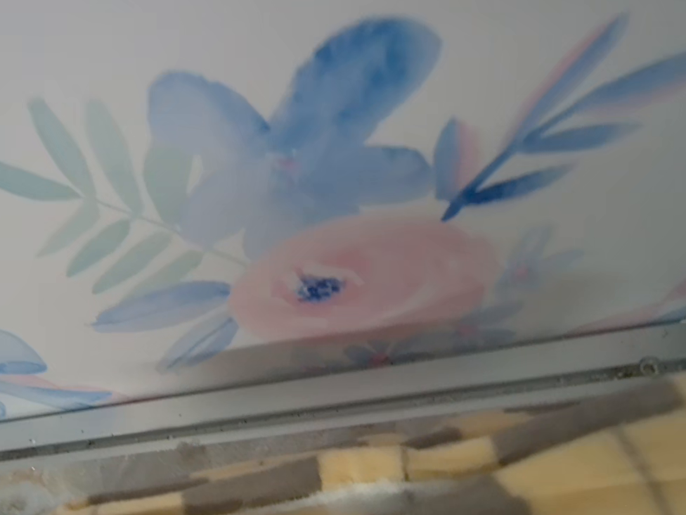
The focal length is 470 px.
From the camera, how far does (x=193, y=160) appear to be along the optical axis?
0.605 feet

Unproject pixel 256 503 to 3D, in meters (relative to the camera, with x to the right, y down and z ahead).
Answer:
(-0.039, 0.104, 0.200)

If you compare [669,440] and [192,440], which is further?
[192,440]

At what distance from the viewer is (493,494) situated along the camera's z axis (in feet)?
0.651

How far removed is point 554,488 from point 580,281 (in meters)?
0.145

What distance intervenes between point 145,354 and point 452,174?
206 millimetres

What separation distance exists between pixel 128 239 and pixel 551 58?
0.581ft

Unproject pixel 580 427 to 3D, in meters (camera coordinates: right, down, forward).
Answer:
(0.086, 0.061, 0.193)

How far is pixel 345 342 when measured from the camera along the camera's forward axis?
322mm

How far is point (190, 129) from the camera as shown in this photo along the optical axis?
17.4 centimetres

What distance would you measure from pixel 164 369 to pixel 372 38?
0.235 meters

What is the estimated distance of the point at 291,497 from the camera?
0.202 metres

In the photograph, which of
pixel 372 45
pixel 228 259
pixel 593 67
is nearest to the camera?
pixel 372 45

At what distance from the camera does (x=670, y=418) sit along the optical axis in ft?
0.608

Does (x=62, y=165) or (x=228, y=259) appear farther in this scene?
(x=228, y=259)

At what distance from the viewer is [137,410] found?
0.330 meters

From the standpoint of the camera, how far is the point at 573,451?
19.1 centimetres

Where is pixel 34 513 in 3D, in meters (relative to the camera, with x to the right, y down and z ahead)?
(-0.219, 0.170, 0.282)

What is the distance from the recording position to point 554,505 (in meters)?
0.191

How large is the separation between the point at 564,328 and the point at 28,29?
0.338 m

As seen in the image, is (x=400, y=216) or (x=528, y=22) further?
(x=400, y=216)

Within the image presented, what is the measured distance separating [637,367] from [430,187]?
0.212m

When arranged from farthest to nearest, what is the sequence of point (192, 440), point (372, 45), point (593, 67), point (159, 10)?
point (192, 440) > point (593, 67) > point (372, 45) > point (159, 10)
